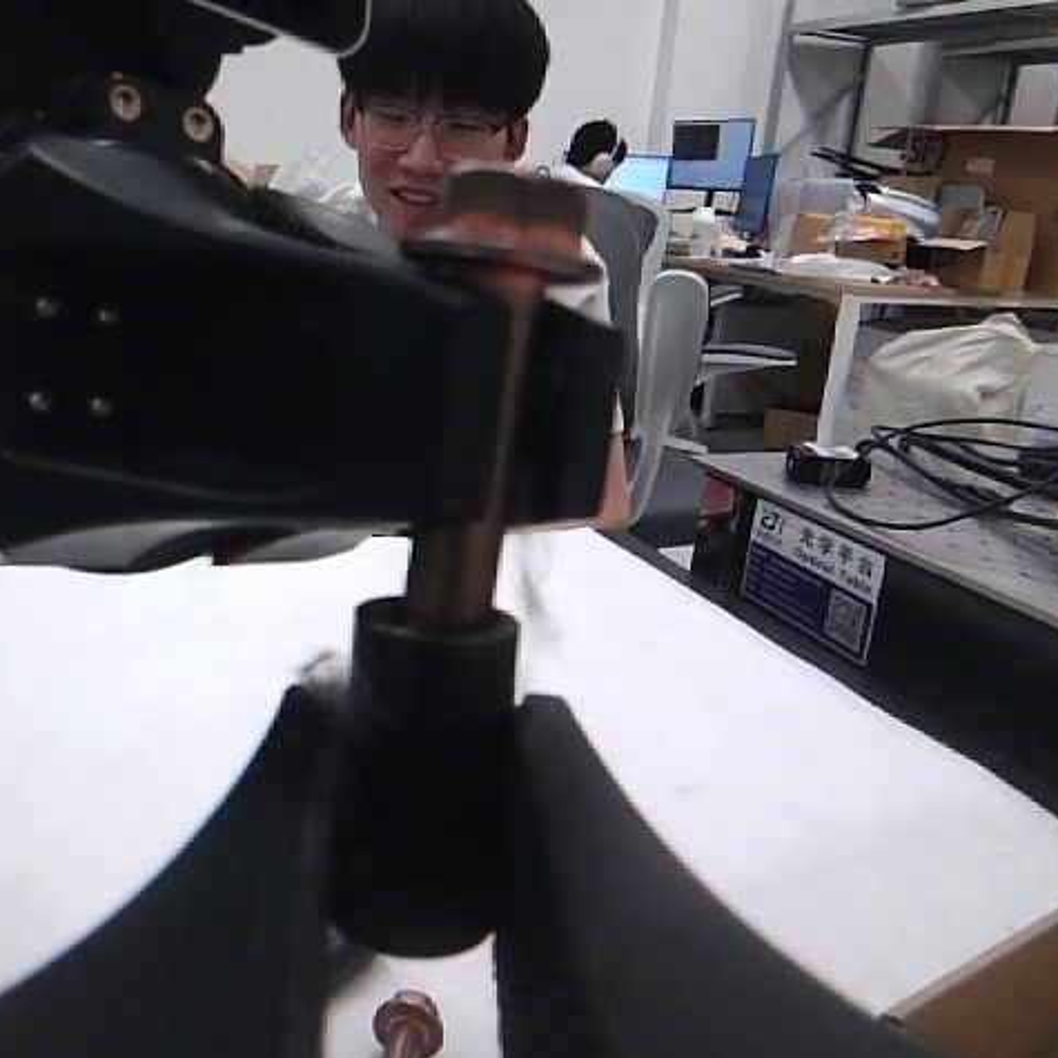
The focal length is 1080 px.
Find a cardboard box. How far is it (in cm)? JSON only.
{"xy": [983, 246], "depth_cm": 269.8}
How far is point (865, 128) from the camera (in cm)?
398.8
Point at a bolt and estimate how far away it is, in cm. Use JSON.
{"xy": [404, 1023], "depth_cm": 30.3}
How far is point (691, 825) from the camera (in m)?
0.425
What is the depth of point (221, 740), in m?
0.467
